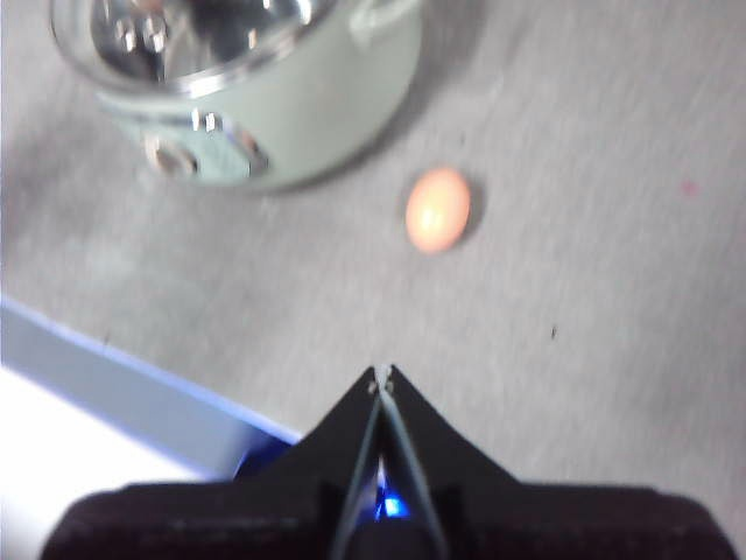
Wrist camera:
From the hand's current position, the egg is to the right.
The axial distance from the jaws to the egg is 227 millimetres.
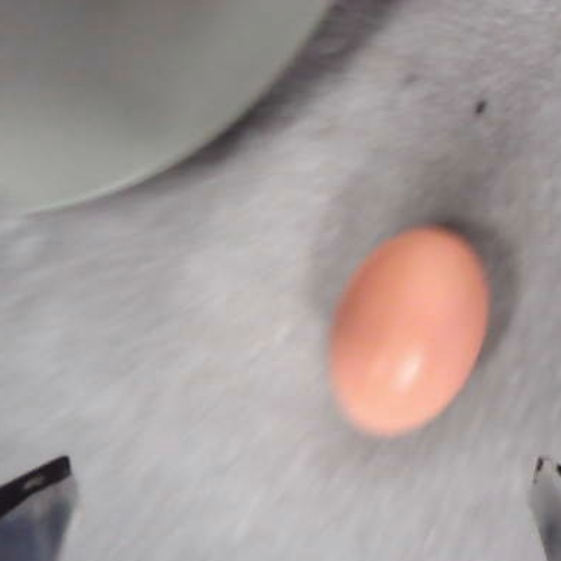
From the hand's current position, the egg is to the right.
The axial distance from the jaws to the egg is 51 millimetres.
